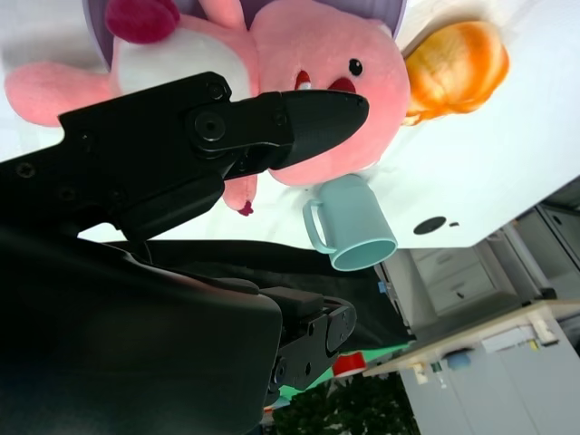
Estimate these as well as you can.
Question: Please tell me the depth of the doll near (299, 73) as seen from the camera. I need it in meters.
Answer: 0.188

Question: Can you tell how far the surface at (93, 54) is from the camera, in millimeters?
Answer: 238

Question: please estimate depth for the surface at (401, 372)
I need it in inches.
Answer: 93.4

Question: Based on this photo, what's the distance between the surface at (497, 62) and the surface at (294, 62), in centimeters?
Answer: 18.3

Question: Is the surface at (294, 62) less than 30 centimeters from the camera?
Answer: yes

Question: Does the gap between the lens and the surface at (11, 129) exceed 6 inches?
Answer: yes

